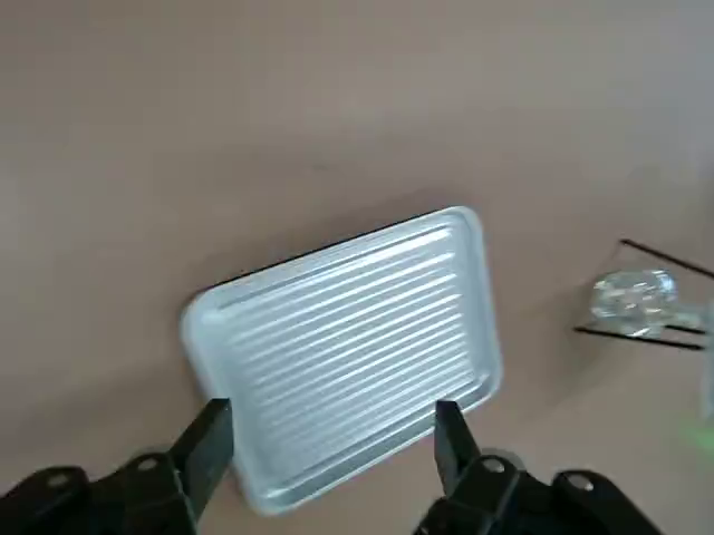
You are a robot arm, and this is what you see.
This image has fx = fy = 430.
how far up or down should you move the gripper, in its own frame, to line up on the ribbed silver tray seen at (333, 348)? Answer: Down 0.037 metres.
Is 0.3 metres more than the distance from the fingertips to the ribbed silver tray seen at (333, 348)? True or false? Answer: True.
